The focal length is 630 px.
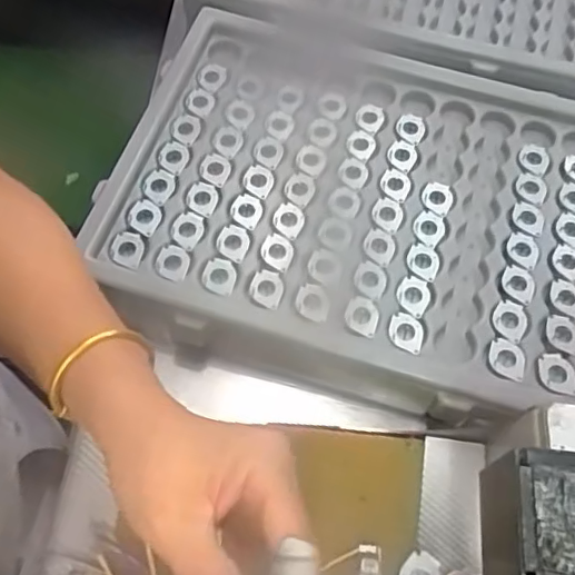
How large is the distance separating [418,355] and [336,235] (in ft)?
0.372

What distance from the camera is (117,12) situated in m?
0.871

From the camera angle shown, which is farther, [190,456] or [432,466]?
[432,466]

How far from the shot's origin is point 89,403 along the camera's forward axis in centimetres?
30.0

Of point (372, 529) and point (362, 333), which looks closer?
point (372, 529)

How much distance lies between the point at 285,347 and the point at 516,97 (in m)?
0.305

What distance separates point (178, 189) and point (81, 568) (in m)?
0.269

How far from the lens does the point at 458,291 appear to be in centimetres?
47.3

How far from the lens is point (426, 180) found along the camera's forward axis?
508 millimetres

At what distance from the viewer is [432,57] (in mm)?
549

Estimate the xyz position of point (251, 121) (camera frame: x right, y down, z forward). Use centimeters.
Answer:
(-3.0, -14.1, 52.4)

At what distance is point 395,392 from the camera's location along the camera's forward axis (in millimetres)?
463

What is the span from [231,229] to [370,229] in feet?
0.355

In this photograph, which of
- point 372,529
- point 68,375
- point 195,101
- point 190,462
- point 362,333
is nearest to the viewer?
point 190,462

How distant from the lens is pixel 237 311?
44.9 cm

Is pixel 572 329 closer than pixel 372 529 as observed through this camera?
No

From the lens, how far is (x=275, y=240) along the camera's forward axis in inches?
18.83

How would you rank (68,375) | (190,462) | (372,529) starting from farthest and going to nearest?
(372,529) → (68,375) → (190,462)

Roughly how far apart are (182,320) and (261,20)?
302mm

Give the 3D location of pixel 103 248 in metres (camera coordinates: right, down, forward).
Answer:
(-0.136, -0.030, 0.472)

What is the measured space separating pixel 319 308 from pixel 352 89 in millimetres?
211

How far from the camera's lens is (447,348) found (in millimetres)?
448

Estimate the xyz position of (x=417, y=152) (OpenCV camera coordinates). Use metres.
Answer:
(0.110, -0.113, 0.514)
